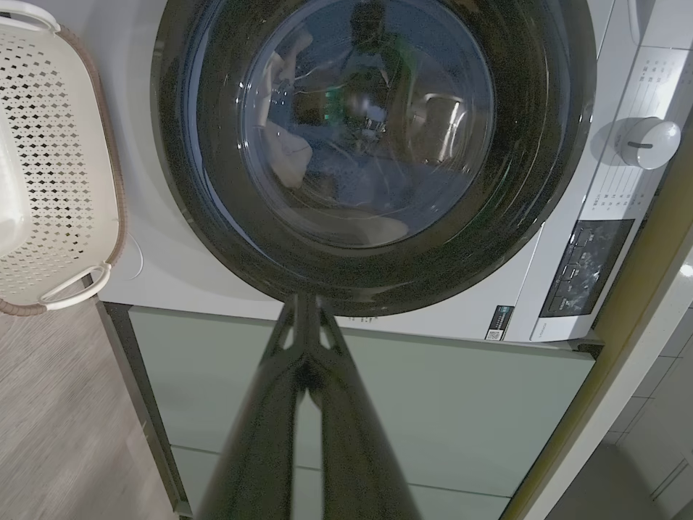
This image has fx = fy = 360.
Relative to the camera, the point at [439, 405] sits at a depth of 0.637 metres.
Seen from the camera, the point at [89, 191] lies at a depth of 0.455 metres.
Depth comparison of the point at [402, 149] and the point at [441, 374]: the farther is the point at [441, 374].
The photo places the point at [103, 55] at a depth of 0.395 metres.
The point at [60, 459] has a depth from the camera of 0.564 metres.
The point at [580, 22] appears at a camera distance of 0.336 metres.
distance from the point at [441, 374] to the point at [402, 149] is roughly 0.368 metres
